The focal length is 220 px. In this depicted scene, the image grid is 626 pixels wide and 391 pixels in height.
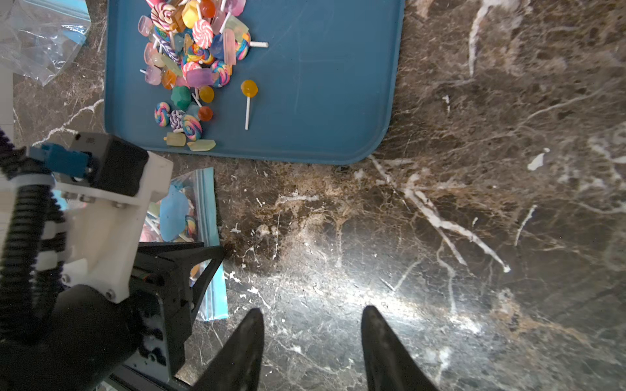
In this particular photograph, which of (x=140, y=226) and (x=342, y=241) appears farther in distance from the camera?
(x=342, y=241)

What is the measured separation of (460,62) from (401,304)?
0.172 meters

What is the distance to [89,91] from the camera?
345 millimetres

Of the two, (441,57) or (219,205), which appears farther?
(219,205)

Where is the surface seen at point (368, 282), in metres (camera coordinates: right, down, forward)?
(0.047, 0.068, 0.181)

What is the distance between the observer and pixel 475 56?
151 mm

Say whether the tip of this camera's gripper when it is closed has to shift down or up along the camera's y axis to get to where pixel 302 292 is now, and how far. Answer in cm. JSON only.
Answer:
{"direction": "down", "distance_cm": 3.5}

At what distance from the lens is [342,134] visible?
0.184 meters

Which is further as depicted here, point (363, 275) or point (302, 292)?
point (302, 292)

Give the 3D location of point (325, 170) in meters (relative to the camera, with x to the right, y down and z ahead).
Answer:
(0.012, -0.020, 0.195)

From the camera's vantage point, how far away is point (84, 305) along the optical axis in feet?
0.425

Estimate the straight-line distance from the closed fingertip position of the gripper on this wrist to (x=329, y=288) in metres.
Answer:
0.104

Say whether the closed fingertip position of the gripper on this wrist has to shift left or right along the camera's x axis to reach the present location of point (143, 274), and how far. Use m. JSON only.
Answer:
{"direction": "left", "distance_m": 0.115}

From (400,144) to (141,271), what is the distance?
0.206 m

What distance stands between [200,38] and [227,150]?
10.8 centimetres

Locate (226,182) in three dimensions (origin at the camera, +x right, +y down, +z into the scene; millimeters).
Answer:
(-92, -12, 239)

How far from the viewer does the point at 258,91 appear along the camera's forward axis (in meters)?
0.214

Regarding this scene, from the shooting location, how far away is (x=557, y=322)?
0.448 feet

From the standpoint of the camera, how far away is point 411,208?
0.168 metres

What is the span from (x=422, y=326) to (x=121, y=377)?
42.4 cm

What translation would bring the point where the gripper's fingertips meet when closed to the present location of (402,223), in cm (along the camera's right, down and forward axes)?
(7.0, -3.0, 7.5)

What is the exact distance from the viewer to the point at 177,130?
0.824ft

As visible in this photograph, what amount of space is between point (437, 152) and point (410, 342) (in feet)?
0.449

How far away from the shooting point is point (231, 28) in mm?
211

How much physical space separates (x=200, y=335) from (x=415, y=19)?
1.183ft
